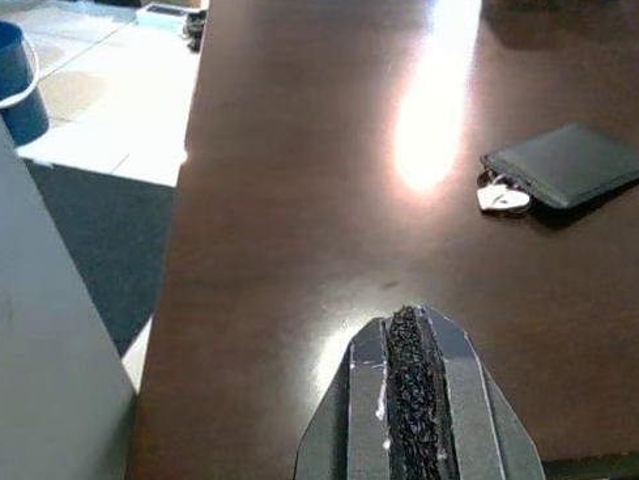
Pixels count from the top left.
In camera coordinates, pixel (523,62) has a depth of 0.444m.
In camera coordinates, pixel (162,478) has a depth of 0.187m.
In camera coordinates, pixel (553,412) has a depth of 0.205m.
